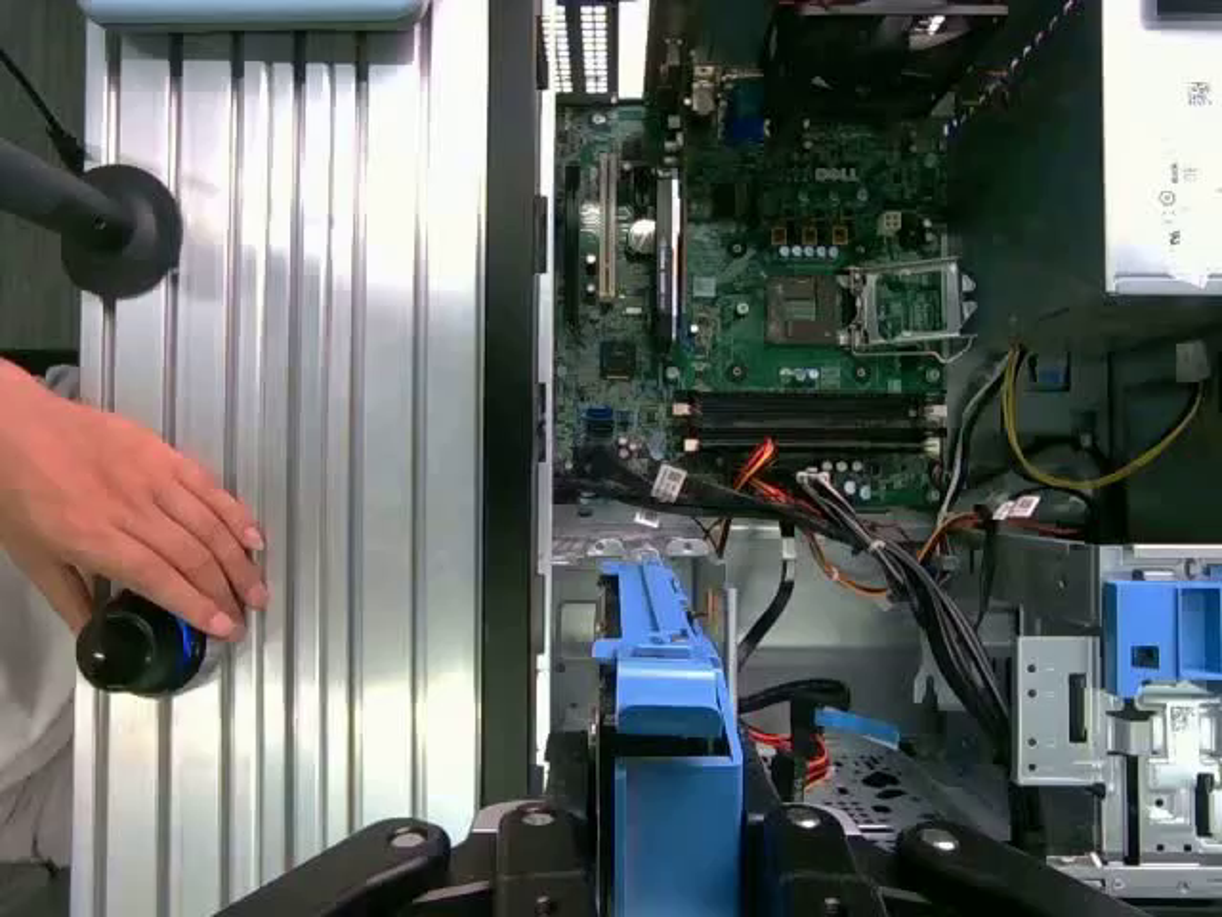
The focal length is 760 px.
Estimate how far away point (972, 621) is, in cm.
37.7
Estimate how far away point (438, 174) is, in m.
0.478
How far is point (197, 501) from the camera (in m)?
0.447
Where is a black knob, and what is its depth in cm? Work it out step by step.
Pixel: (136, 652)
Edge pixels: (86, 622), (188, 683)
Size in the image = √((188 − 86)² + (683 − 622)²) = 119 px
True size ≈ 6.4 cm
Distance = focal length × true size / size in the image = 760 × 6.4 / 119 = 40.9 cm
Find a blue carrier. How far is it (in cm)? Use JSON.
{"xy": [671, 736], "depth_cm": 12.2}
